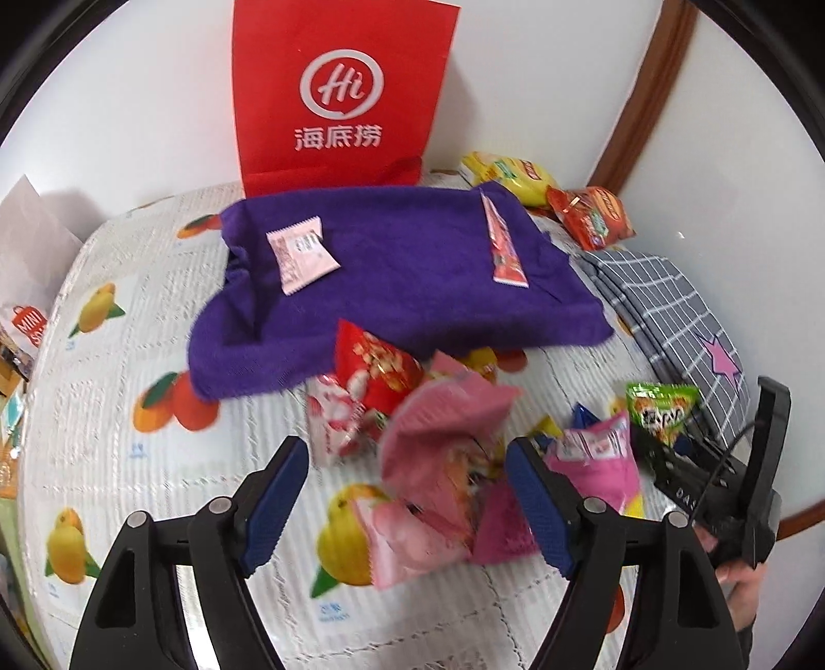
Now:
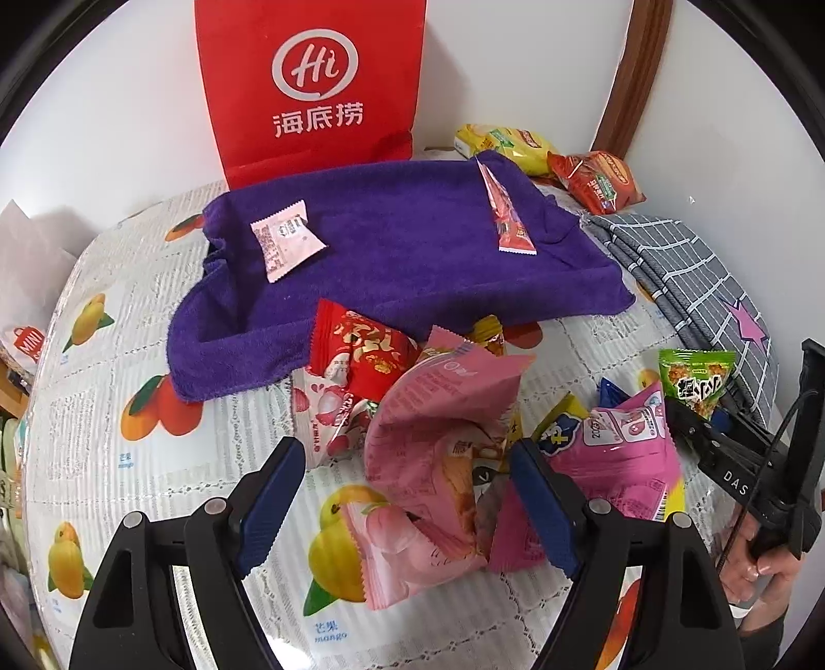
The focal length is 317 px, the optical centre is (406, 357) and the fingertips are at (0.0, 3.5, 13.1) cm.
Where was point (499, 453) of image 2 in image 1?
[488, 461]
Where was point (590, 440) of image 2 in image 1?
[562, 456]
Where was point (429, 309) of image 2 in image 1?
[432, 334]
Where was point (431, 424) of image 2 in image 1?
[437, 435]
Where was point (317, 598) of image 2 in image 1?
[323, 582]
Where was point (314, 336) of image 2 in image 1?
[336, 353]
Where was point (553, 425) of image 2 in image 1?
[531, 441]
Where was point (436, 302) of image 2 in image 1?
[439, 329]
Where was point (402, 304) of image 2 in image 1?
[407, 327]
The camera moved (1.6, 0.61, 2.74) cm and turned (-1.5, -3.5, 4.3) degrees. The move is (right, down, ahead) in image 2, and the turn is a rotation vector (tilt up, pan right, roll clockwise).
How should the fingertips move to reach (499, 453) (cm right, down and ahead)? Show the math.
Match in image 1: (488, 461)
Lens distortion: small
Corrected for the turn = (488, 461) rotated by (1.5, 3.5, -4.3) degrees = (516, 447)
Parallax in x = 516 - 499 = 17 px
Pixels from centre = 516 - 406 = 110 px
Depth = (focal length × move right - pixels from centre × move ahead) / parallax = (317 × 1.6 - 110 × 2.74) / 17 = (507.2 - 301.4) / 17 = 205.8 / 17 = 12.1 cm
Right of the camera ≈ 3.8 cm
Down from the camera ≈ 3.9 cm
From the fingertips = (right, down, depth) - fingertips = (3.8, 3.9, 12.1) - (0.0, 3.5, 13.1) = (3.8, 0.4, -1.0) cm
Between the fingers? maybe
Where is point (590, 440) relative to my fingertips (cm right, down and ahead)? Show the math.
Match in image 1: (562, 456)
Lens distortion: too large to triangulate
Depth by eye ≈ 12.7 cm
Right of the camera ≈ 8.6 cm
Down from the camera ≈ 3.9 cm
From the fingertips = (right, down, depth) - fingertips = (8.6, 3.9, 12.7) - (0.0, 3.5, 13.1) = (8.6, 0.4, -0.4) cm
Between the fingers? no
